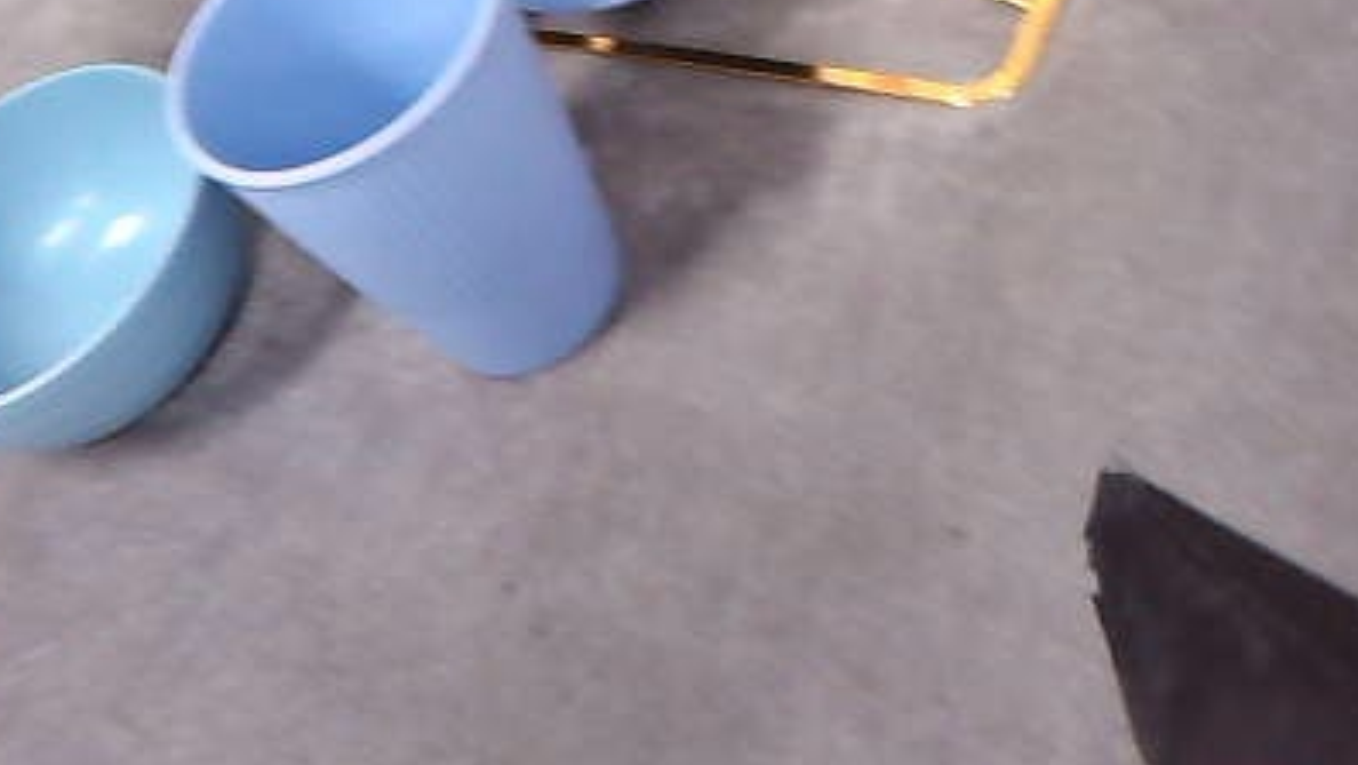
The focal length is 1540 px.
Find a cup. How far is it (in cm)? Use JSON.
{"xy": [358, 80], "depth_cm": 39.4}
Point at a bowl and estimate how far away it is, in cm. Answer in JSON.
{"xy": [46, 276], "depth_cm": 47.9}
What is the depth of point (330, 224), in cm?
33.8
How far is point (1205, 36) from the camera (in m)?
0.38
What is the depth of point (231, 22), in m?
0.37
